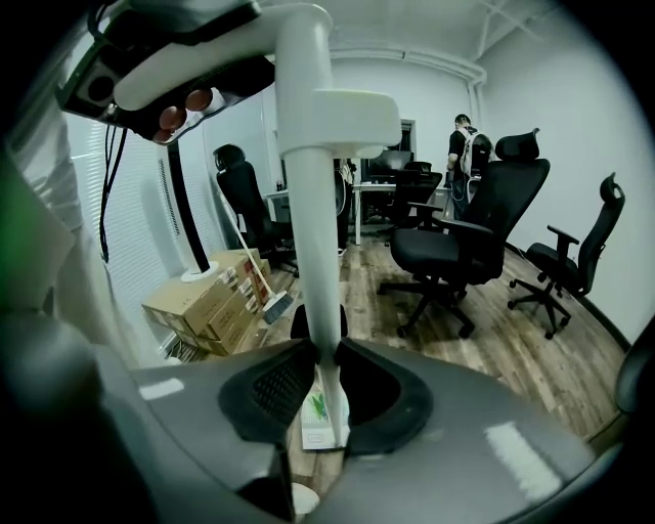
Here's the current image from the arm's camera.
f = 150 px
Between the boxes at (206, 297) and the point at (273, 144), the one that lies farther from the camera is the point at (273, 144).
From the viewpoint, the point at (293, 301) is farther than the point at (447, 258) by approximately 57 centimetres.
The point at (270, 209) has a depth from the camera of 205 centimetres.
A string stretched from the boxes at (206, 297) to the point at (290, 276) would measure 86 centimetres.
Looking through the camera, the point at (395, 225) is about 204 centimetres away.
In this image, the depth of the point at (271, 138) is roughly 200 centimetres.
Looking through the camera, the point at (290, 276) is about 145 centimetres away.
